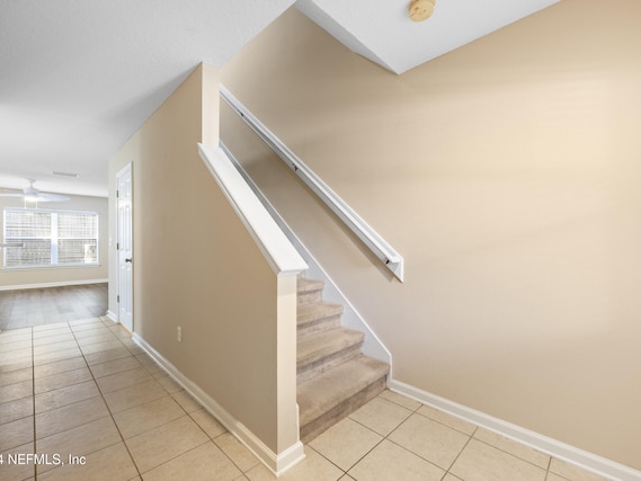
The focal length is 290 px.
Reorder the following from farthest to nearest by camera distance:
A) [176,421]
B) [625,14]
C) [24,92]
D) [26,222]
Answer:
[26,222]
[24,92]
[176,421]
[625,14]

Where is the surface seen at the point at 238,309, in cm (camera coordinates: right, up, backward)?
(-47, -39, -167)

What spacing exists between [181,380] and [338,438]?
52.3 inches

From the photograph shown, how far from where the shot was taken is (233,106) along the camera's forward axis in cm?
384

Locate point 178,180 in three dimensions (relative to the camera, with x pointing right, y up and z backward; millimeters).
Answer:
(-1133, 477, -2332)

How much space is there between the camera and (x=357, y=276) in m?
2.41

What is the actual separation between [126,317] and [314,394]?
2.94m

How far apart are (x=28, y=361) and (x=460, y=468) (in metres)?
3.65

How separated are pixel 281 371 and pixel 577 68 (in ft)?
6.94

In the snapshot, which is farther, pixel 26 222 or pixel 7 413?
pixel 26 222

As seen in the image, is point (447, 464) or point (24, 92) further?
point (24, 92)

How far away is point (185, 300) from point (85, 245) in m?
7.64

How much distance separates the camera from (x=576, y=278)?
1466mm

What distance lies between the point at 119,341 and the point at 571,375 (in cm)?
396

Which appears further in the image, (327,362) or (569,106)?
(327,362)

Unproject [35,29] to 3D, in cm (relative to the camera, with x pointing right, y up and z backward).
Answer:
(-163, 120, -167)

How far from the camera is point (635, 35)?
1314mm

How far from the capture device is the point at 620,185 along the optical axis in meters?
1.36

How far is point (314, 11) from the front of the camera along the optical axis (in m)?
1.66

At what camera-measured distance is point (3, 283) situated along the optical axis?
667 cm

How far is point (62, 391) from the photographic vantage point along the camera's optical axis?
2193 millimetres

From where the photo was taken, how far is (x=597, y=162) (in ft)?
4.61

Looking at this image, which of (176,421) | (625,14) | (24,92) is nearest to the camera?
(625,14)
